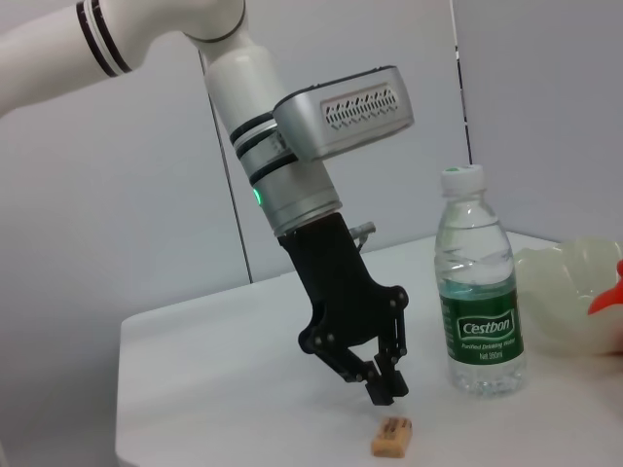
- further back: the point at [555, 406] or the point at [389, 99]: point at [555, 406]
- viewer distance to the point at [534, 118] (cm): 81.8
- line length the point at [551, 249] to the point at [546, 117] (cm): 25.0
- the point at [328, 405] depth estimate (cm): 49.7
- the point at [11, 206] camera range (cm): 79.5
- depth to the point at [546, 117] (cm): 79.6
